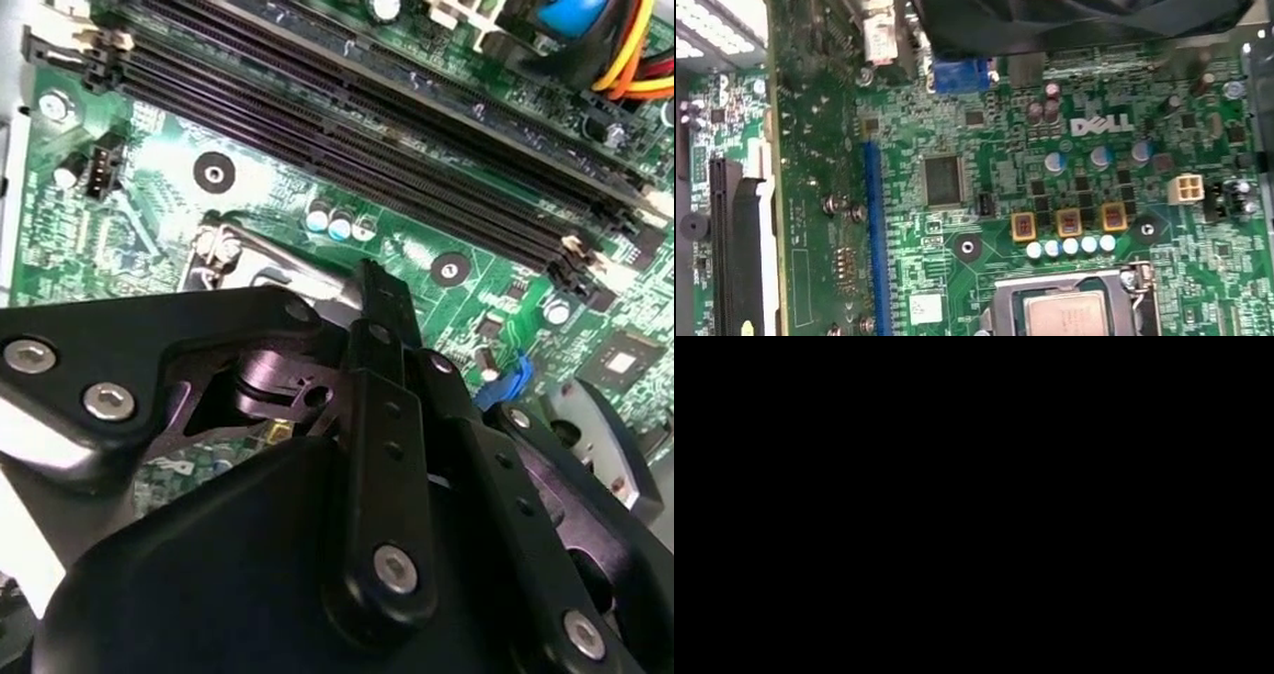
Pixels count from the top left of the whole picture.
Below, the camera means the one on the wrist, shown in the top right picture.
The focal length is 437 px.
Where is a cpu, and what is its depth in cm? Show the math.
Position in the image: (1068, 332)
Edges: (1026, 335), (1108, 326)
Size in the image = sqrt((1108 - 1026)^2 + (335 - 326)^2) = 82 px
Physical size ≈ 3.3 cm
Depth = focal length * physical size / size in the image = 437 * 3.3 / 82 = 17.6 cm
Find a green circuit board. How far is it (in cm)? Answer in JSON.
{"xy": [1159, 136], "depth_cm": 18.4}
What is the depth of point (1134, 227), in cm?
18.0
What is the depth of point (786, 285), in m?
0.111
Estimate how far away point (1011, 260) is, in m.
0.181
